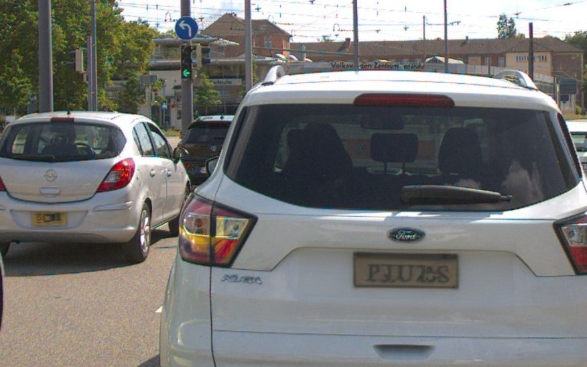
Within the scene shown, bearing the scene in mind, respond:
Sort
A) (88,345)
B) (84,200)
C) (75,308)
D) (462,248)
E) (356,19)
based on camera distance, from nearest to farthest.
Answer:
(462,248), (88,345), (75,308), (84,200), (356,19)

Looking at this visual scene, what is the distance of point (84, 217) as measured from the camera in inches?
416

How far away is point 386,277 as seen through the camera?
369cm

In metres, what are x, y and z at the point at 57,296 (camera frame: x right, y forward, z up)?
(-1.94, 9.13, -0.88)

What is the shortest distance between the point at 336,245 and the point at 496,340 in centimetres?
60

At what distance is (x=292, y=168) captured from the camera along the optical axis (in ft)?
12.7

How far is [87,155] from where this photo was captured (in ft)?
35.0

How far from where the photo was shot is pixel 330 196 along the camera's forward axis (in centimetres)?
358

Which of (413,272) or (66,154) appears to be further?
(66,154)

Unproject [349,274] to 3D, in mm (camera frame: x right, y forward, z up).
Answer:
(192, 3721, -294)

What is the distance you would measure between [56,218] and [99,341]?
3374 millimetres

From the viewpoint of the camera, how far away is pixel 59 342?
24.6 ft

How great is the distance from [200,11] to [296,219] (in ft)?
80.8

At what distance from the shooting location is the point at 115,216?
10.6m

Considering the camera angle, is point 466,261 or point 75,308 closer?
point 466,261

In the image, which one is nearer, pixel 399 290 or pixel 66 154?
pixel 399 290

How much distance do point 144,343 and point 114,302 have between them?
1.67 m

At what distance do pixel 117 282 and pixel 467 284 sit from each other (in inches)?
265

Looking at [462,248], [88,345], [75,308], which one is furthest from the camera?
[75,308]

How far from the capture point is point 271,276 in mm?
3648

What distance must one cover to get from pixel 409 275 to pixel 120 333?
432 centimetres

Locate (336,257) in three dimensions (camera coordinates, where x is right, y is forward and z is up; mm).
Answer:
(135, 3354, -217)

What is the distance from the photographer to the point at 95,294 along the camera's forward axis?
9235 millimetres
